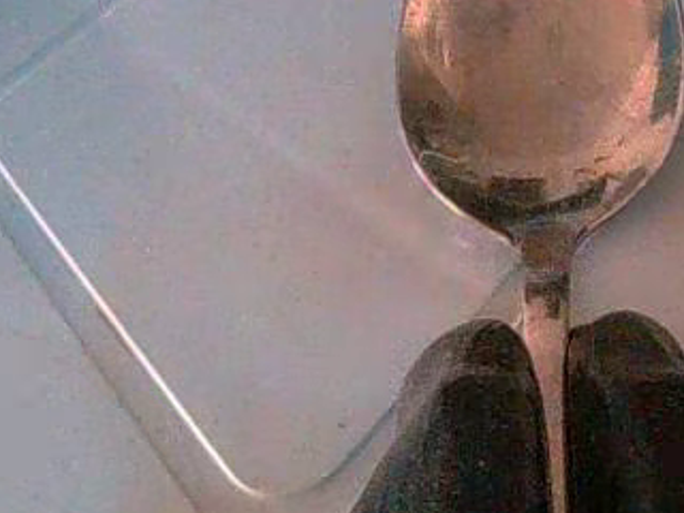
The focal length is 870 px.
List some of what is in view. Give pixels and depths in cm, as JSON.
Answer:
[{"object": "metal spoon", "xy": [546, 37], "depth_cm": 11.7}]

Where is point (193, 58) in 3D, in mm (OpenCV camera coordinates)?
(-25, -34, 155)

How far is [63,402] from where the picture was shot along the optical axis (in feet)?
0.392

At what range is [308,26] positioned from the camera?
0.496 feet

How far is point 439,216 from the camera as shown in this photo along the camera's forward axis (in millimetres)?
120

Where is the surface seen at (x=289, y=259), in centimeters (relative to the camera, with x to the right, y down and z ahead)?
(-0.7, 0.0, 12.3)

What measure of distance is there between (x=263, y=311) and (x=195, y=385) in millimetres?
13

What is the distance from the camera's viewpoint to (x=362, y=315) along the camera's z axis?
114 mm

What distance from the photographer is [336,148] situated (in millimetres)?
132

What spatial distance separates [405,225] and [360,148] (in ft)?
0.055

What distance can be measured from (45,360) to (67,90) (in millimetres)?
56

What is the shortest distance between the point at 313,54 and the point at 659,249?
0.068 meters

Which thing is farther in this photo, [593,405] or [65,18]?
[65,18]

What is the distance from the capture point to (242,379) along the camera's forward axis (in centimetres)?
11.4

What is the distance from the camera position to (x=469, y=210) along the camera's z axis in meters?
0.118

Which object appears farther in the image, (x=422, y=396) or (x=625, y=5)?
(x=625, y=5)

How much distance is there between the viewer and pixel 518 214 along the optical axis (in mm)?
116

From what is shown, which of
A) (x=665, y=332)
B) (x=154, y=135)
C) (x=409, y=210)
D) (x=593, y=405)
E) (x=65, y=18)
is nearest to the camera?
(x=593, y=405)
